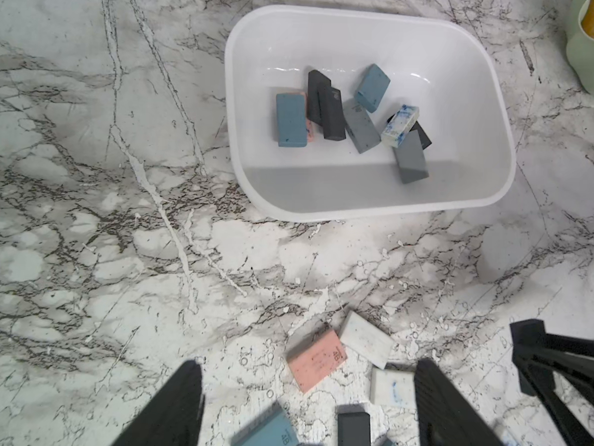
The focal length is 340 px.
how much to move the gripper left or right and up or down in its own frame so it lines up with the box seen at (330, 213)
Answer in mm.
20 mm right and 32 mm down
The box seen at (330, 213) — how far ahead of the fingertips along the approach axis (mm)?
about 136 mm
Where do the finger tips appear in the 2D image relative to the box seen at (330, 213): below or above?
below
